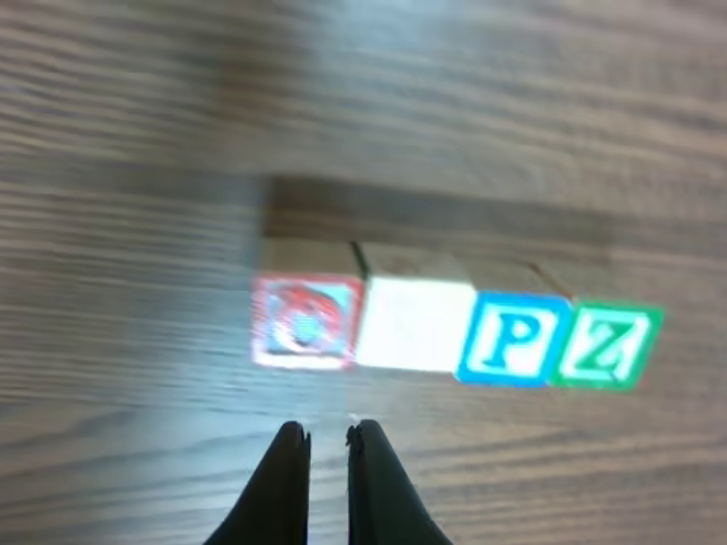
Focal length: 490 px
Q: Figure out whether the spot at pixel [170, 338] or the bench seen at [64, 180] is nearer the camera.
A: The bench seen at [64, 180] is in front.
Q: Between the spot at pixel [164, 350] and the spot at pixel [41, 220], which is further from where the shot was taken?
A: The spot at pixel [164, 350], by depth.
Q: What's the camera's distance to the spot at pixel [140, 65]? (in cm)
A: It's about 13.1 centimetres away.
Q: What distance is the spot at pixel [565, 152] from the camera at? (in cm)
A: 16.1 centimetres from the camera.
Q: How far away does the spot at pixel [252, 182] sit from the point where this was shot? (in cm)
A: 14.8 centimetres, roughly.
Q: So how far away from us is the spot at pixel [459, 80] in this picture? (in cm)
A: I'd say 14.7 centimetres.
